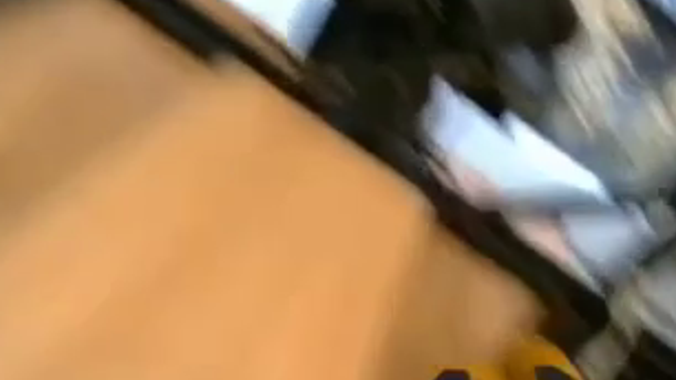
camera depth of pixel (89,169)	62.5 centimeters
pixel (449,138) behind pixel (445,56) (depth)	20.7 centimeters
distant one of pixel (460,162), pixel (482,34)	pixel (460,162)
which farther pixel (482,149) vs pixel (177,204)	pixel (482,149)
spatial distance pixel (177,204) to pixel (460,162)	39.8 centimeters
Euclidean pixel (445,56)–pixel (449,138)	22.0 centimeters
